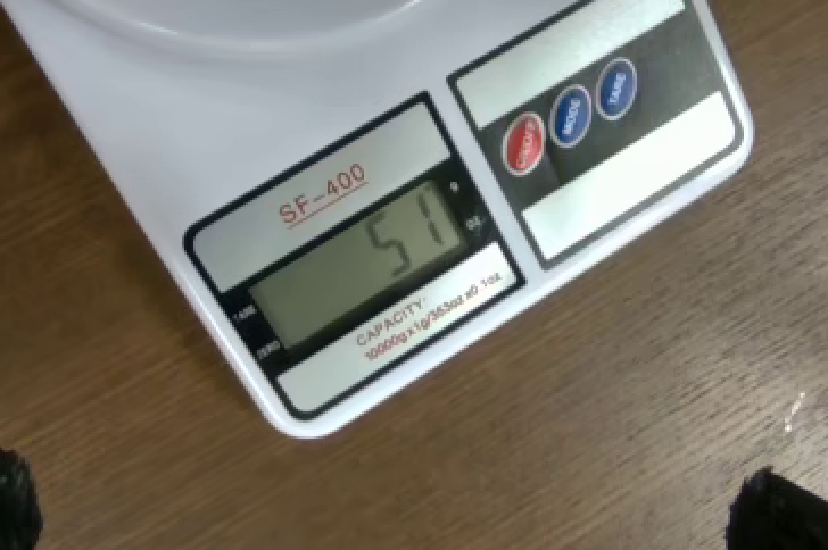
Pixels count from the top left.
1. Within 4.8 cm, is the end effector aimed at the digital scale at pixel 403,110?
Yes.
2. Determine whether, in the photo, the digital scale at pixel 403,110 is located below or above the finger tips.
The digital scale at pixel 403,110 appears above the finger tips in the photo.
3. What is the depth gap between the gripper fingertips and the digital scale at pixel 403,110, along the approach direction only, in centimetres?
Roughly 10.3 cm ahead of the tips.
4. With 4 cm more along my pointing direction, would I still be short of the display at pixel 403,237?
Yes.
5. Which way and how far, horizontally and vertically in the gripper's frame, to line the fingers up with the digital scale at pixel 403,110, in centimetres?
You'd move 0.2 cm right and 2.4 cm up.
